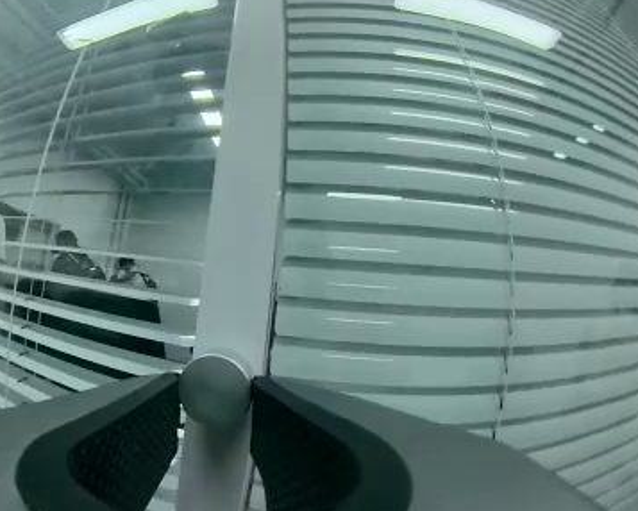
Q1. If you stretched a string from the spot at (347, 175) straight to the round knob at (217, 388), how long would it be? Use centimeters.
A1. 12.7 cm

Q2. Is the camera closer to the spot at (242, 68) than to the round knob at (217, 388)?
A2. no

Q3. what is the distance from camera to the spot at (404, 213) minus the distance to the spot at (106, 406)
Use centimeters.
A3. 10.8 cm

Q4. Work out how far the spot at (431, 293) is from the camera's viewpoint. Use centimeters.
A4. 14.7 cm

Q5. Range to the spot at (429, 385)? Use centimeters.
A5. 14.0 cm

Q6. Is the spot at (354, 193) nearer than 20 cm to the camera or not?
A6. yes

Q7. What is the depth value of the spot at (347, 175)? Use centimeters.
A7. 15.2 cm

Q8. I need the actual distance from the spot at (354, 193) to the spot at (106, 406), not the on-screen one. Use centimeters.
A8. 14.7 cm

